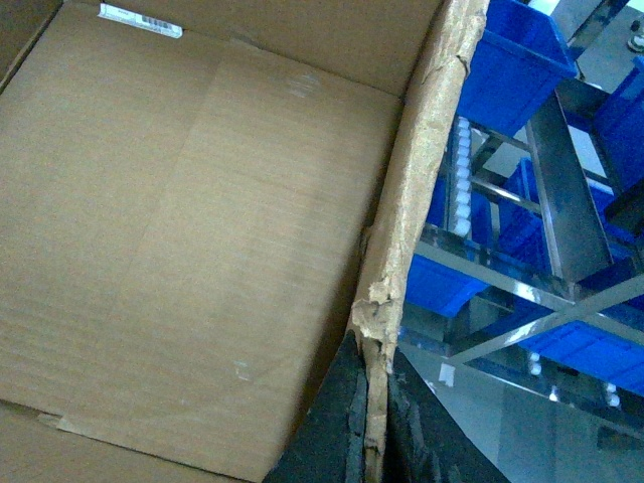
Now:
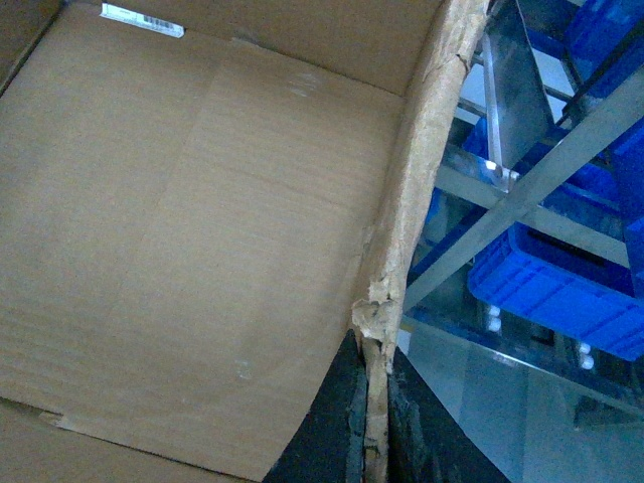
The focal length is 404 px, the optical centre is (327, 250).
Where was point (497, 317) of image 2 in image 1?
[537, 362]
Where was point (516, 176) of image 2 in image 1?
[580, 288]
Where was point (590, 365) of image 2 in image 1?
[616, 403]
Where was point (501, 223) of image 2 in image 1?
[565, 318]
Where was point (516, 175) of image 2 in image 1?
[580, 287]
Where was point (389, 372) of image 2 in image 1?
on the gripper
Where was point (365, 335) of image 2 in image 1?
on the gripper
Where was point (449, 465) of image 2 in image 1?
on the gripper
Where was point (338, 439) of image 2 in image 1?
on the gripper
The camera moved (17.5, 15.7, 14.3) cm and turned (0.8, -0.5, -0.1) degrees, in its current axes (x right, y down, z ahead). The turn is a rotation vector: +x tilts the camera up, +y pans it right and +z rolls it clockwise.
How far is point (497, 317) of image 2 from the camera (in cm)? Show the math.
Same point in image 1: (537, 362)
Lens distortion: small
With the camera's turn undone = (537, 362) rotated by (-0.8, 0.5, 0.1) degrees = (542, 369)
Parallax in y = 369 - 317 = 52 px
Pixels from centre = 369 - 250 = 119 px
Depth = (focal length * move down - pixels from centre * move ahead) / parallax = (404 * 15.7 - 119 * 14.3) / 52 = (6342.8 - 1701.7) / 52 = 4641.1 / 52 = 89.3 cm
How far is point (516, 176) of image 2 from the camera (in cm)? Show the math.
Same point in image 1: (580, 288)
Lens distortion: small
With the camera's turn undone = (580, 288) rotated by (-0.8, 0.5, 0.1) degrees = (585, 294)
Parallax in y = 294 - 176 = 118 px
Pixels from centre = 294 - 250 = 44 px
Depth = (focal length * move down - pixels from centre * move ahead) / parallax = (404 * 15.7 - 44 * 14.3) / 118 = (6342.8 - 629.2) / 118 = 5713.6 / 118 = 48.4 cm
